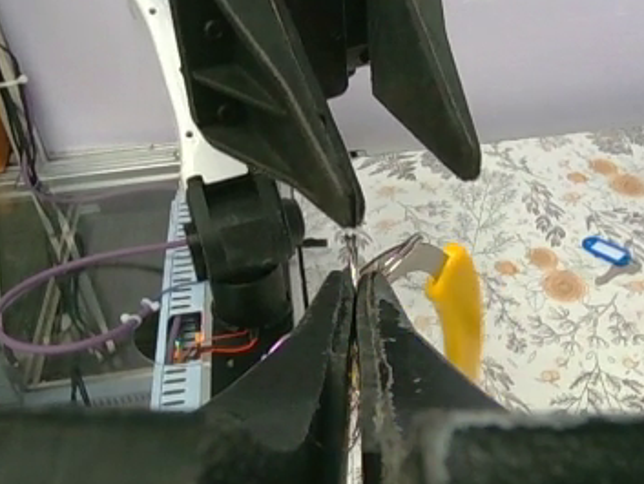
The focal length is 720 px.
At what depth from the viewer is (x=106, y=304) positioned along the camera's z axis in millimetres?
680

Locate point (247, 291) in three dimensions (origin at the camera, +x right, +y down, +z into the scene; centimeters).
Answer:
(-6.0, 3.9, 58.9)

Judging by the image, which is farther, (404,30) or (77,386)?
(77,386)

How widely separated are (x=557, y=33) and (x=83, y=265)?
59.1 cm

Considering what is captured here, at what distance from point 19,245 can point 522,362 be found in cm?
51.2

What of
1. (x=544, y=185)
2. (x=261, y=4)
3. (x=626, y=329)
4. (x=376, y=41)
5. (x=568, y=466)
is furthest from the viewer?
(x=544, y=185)

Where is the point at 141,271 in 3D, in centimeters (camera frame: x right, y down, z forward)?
(-17.5, 2.7, 71.0)

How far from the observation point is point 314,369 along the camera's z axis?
0.307 ft

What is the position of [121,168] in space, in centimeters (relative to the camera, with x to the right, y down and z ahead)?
(-23.1, -8.5, 83.6)

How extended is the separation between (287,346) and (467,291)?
0.352 ft

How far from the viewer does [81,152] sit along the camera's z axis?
0.861 meters

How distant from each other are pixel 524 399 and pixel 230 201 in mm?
272

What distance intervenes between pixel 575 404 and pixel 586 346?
2.42 inches

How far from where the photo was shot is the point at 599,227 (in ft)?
2.300

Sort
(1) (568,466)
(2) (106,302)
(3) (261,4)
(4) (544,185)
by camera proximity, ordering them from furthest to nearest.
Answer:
(4) (544,185)
(2) (106,302)
(3) (261,4)
(1) (568,466)

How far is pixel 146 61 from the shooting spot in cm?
79.8

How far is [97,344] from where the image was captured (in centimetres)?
63.0

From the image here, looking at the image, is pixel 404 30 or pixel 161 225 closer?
pixel 404 30

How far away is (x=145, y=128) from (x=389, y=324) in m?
0.790

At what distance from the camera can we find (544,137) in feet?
2.717

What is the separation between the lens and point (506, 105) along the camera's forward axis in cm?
88.0

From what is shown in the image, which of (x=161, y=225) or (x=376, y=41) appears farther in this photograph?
(x=161, y=225)

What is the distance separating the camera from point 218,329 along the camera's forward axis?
0.624 m
